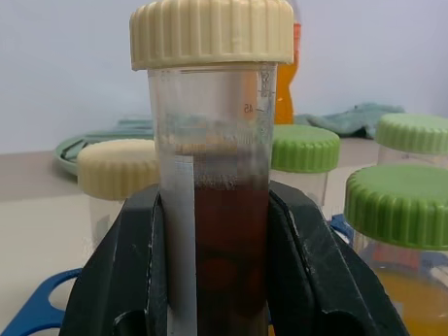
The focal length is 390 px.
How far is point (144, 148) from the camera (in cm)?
13.1
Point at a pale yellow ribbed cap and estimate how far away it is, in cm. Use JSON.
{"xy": [212, 27], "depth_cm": 6.6}
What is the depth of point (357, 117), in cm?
63.5
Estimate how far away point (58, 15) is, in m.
0.511
